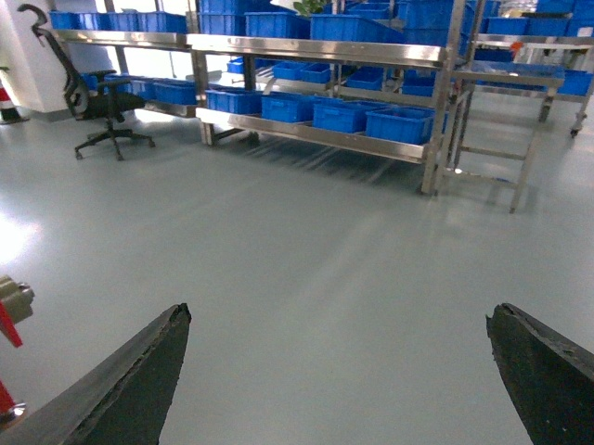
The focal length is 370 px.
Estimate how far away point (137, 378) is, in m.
0.07
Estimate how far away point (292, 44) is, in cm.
235.0
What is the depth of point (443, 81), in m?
2.07
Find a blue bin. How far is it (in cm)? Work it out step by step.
Location: (401, 124)
Edges: (368, 120), (431, 127)
Apparent size = sqrt((431 - 368)^2 + (127 - 120)^2) = 63 px
Actual size: about 40.3 cm
Depth = focal length * actual size / apparent size = 370 * 40.3 / 63 = 236.7 cm
